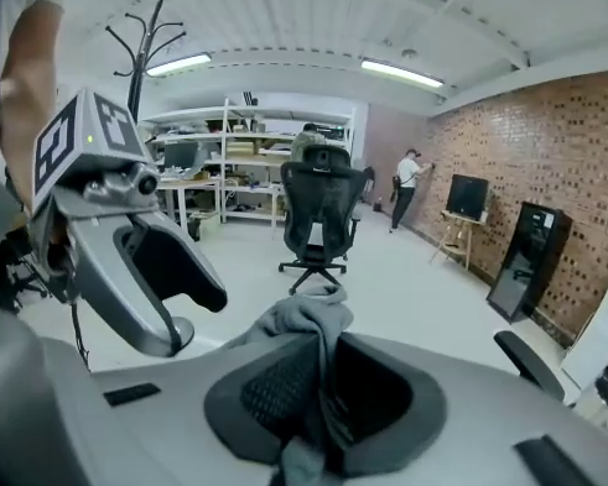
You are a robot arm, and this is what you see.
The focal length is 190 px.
the point at <467, 324> distance from the point at <425, 141> (feet): 11.7
the point at <300, 209> distance from viewpoint (feet): 4.1
sensor-to-point at <425, 141> distance (feet): 10.0
range to the point at <306, 102> (feet): 15.9
depth reading for the point at <187, 346> (feet): 3.0
